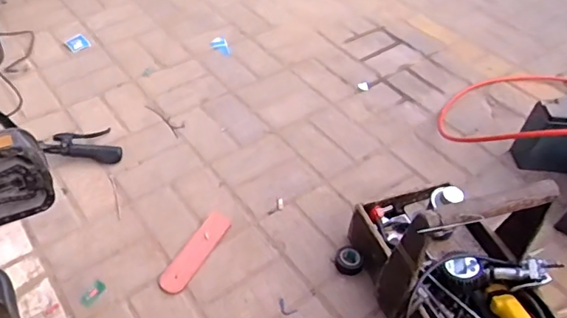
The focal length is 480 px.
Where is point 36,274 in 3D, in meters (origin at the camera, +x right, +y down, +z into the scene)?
(-0.469, 0.219, 0.890)

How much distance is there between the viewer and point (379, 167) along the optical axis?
114.2 cm

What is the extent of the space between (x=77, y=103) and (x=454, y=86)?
1029 mm

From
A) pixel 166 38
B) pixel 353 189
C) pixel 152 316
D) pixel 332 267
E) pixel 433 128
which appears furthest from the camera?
pixel 166 38

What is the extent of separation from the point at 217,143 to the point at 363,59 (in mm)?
528

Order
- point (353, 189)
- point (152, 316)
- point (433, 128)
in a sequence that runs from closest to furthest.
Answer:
1. point (152, 316)
2. point (353, 189)
3. point (433, 128)

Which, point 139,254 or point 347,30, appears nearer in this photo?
point 139,254

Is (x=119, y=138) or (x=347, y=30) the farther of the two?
(x=347, y=30)

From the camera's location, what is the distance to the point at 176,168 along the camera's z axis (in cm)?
109.0

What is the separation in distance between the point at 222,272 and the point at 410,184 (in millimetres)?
465

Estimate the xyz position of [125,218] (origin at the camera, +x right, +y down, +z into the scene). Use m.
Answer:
(-0.333, 0.125, 0.997)

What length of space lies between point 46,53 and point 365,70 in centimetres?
91.5

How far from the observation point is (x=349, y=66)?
1.368 meters

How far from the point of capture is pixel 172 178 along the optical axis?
1.069 meters

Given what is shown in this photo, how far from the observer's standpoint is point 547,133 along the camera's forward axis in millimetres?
957

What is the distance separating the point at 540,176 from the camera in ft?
3.829

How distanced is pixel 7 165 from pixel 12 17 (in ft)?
4.559

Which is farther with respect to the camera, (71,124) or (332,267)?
(71,124)

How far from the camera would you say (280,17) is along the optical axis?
4.892 feet

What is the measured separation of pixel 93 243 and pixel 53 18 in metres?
0.876

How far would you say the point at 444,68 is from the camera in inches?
55.00

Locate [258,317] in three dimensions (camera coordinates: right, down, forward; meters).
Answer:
(-0.045, 0.288, 0.868)

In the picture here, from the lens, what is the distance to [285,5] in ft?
5.060
